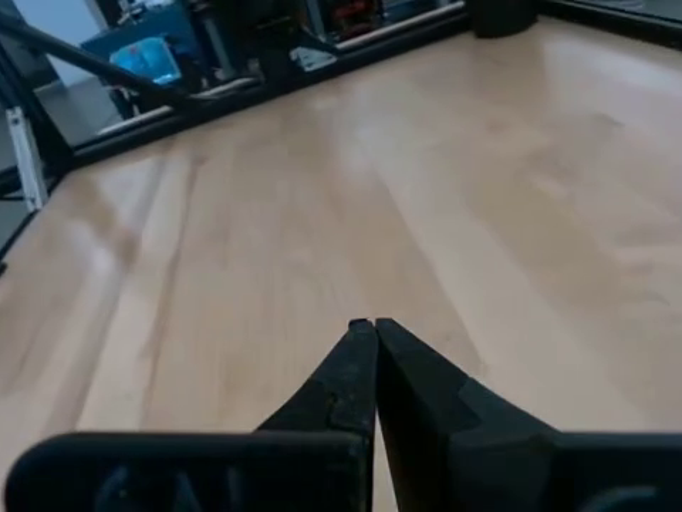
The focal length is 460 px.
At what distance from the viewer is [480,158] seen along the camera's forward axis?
1.269ft

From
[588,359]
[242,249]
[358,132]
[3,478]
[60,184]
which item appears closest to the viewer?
[588,359]

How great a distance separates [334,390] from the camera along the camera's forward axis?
6.8 cm

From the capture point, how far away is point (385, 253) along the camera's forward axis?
12.66 inches

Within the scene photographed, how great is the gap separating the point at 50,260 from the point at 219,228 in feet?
0.657

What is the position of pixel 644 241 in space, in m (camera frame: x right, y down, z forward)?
(0.173, -0.008, 0.266)

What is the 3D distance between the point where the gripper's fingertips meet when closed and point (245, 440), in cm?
7.6

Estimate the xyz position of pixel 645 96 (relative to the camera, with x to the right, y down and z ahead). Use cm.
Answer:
(25.8, -13.5, 39.5)

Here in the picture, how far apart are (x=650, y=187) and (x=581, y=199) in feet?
0.134

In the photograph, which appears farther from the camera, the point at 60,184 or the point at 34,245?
the point at 60,184

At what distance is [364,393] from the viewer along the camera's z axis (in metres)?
0.068

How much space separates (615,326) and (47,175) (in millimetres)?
758

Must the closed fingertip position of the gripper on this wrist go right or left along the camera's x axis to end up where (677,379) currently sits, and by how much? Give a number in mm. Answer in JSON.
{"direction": "right", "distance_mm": 136}

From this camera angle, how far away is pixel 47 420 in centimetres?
28.1

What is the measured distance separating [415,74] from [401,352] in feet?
1.922

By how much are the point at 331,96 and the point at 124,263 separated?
0.368 meters

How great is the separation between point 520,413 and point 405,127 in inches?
17.55

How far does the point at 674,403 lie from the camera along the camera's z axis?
0.191m

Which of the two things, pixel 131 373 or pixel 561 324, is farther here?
pixel 131 373

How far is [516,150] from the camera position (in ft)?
1.257

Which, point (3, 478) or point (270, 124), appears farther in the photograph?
point (270, 124)

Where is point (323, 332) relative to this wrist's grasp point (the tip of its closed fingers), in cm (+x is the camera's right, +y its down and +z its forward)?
(-1.8, 2.7, 16.8)

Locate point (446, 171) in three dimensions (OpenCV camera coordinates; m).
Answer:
(0.088, -0.070, 0.386)

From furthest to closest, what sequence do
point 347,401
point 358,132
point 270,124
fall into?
point 270,124 → point 358,132 → point 347,401

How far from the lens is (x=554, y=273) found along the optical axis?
0.265 meters

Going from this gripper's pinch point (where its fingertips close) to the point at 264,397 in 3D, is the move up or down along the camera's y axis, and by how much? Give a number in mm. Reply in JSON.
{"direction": "down", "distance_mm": 58}

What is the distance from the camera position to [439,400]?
0.066m
